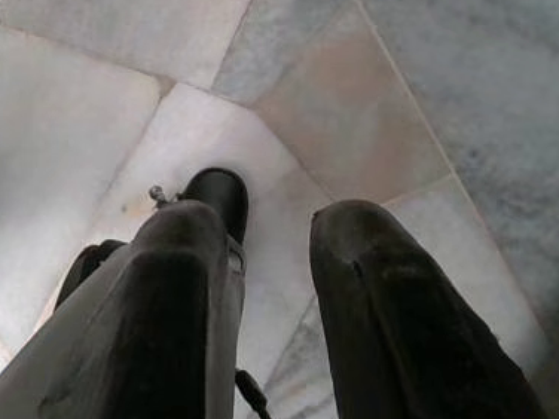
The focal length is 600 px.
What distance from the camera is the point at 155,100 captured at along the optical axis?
2.032 ft

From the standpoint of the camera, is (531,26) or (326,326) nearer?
(326,326)

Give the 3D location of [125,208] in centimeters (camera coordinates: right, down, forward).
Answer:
(-16.7, 0.0, 63.5)

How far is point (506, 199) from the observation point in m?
0.656

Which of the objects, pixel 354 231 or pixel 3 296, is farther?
pixel 3 296

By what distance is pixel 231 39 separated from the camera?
0.614 metres

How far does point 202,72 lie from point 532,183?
371mm

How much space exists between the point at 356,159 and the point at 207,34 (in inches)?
8.05

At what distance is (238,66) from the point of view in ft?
2.030

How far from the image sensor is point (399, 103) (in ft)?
2.078

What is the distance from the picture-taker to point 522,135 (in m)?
0.646

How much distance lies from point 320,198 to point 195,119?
0.517ft

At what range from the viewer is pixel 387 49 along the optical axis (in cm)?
62.4

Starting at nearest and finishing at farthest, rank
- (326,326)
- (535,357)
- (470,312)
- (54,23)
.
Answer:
(470,312) < (326,326) < (54,23) < (535,357)

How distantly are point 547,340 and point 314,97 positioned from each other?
1.218ft

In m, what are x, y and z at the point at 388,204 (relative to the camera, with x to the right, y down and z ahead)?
(0.116, -0.006, 0.649)

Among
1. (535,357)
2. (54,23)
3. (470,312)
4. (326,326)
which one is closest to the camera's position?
(470,312)

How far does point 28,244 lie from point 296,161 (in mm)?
306

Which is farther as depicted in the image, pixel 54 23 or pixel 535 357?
pixel 535 357

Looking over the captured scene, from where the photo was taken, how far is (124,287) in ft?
0.229

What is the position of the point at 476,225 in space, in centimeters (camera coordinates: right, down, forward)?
(21.0, 1.7, 65.9)

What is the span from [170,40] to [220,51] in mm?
54

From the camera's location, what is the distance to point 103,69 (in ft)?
2.005
